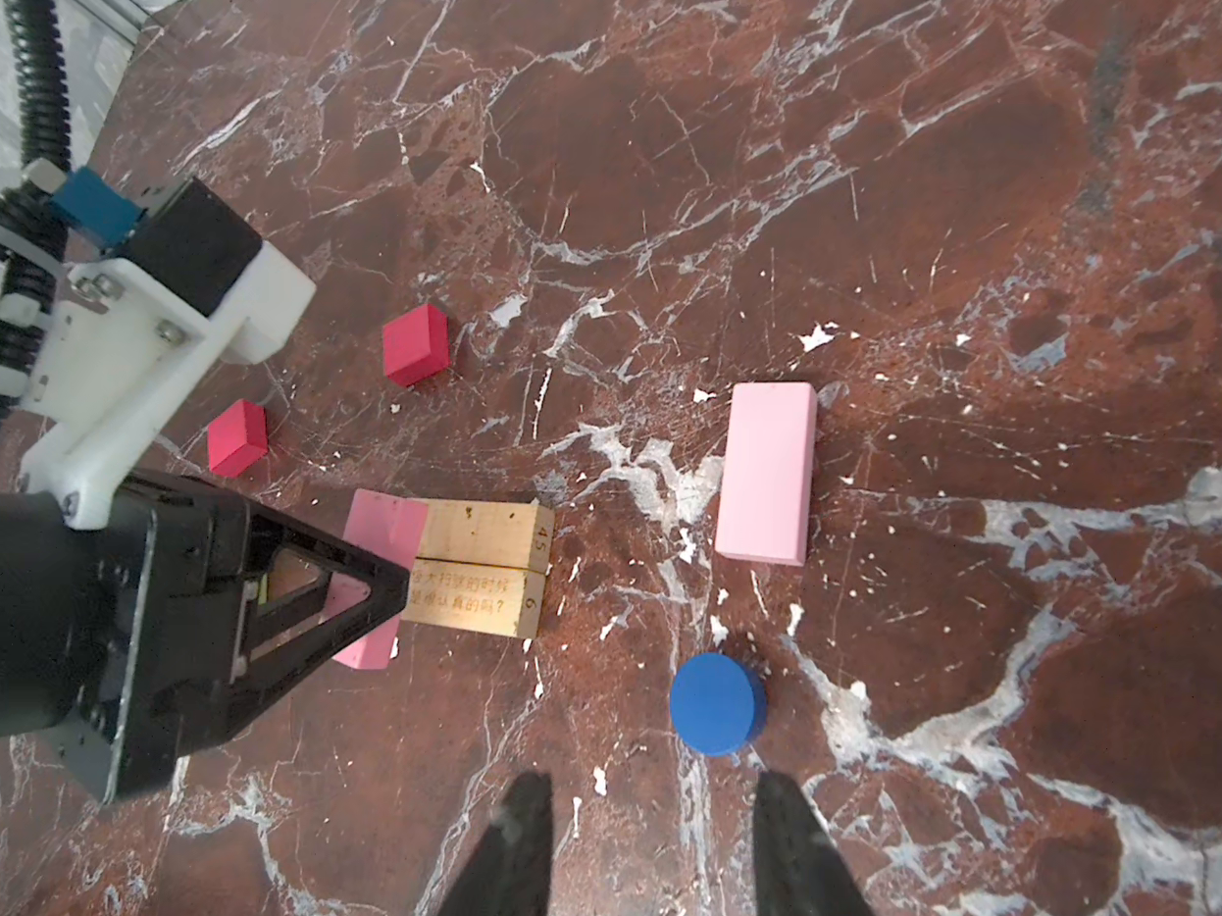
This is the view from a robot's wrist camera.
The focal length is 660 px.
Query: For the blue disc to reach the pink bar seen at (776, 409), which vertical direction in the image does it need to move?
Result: up
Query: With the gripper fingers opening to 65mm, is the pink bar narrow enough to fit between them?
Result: yep
